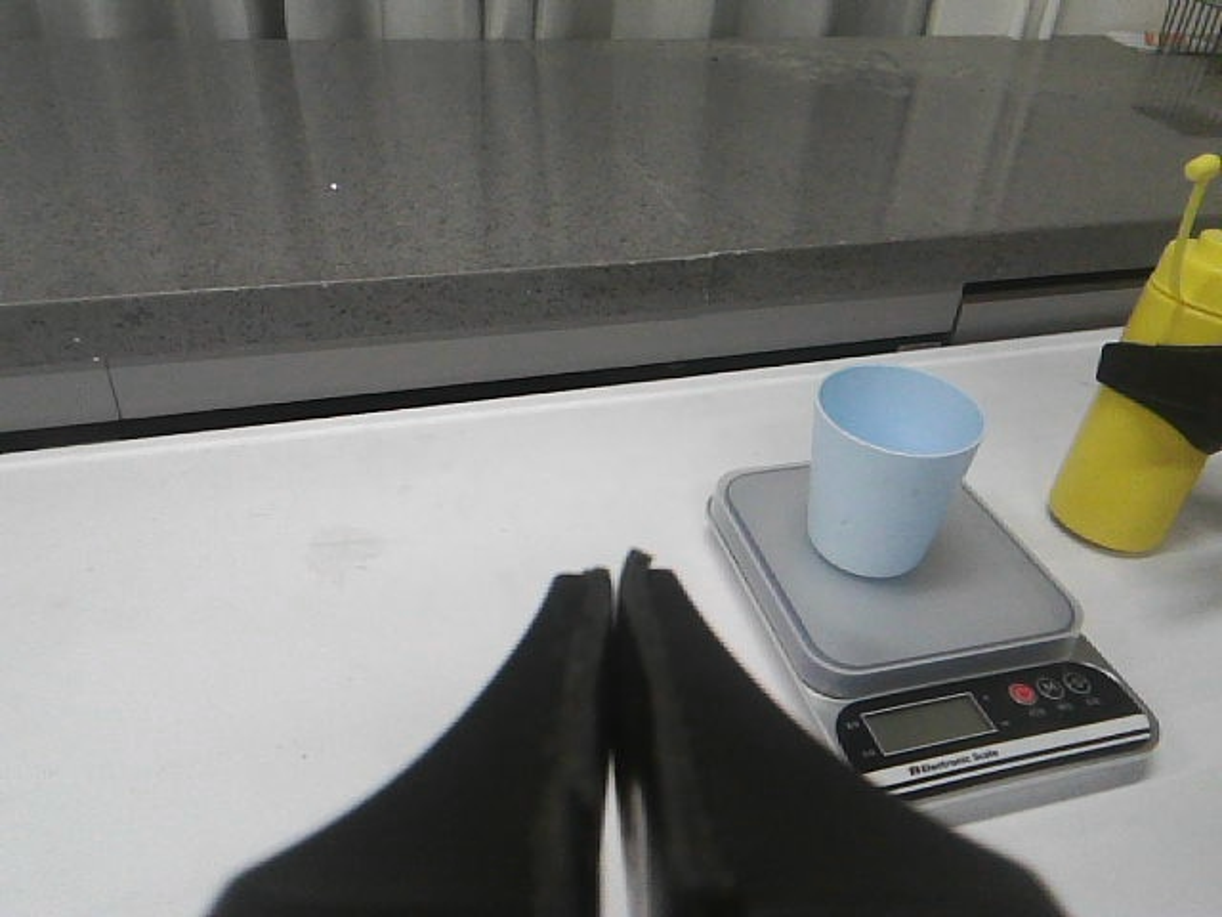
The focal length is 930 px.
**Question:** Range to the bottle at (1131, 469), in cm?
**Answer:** 50.3 cm.

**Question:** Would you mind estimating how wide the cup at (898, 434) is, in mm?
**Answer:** 64 mm.

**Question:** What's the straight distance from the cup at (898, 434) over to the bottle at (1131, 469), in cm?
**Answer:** 14.7 cm.

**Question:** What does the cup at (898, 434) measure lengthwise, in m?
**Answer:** 0.100 m.

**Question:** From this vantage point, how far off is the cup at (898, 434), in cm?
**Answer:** 45.6 cm.

